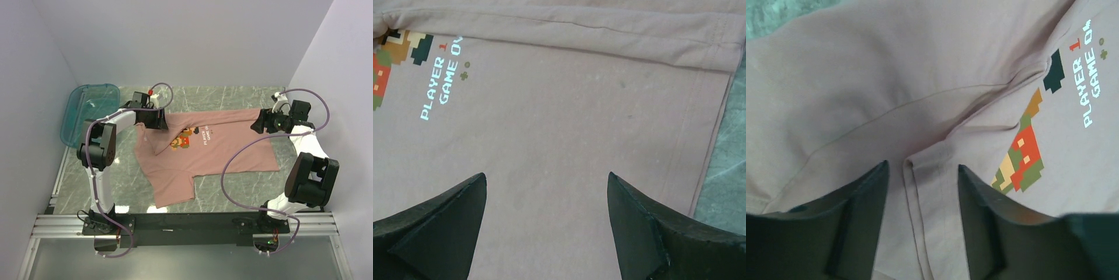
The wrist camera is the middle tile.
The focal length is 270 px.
Which is closest to the camera between point [449, 119] and the stitched bottom hem at [710, 121]?
The stitched bottom hem at [710, 121].

What is the distance between the camera and point [682, 42]?
24.6 centimeters.

If you measured straight from point [425, 100] to point [682, 42] with a ruler, what would you get?
29.3 centimeters.

Which is the more distant of point [452, 166] and point [447, 206]?
Point [452, 166].

Compute the depth of point [599, 31] in camera coordinates.
27.2 centimeters.

From where this photo was taken, how far away is point [425, 100]?
33.1 centimeters.

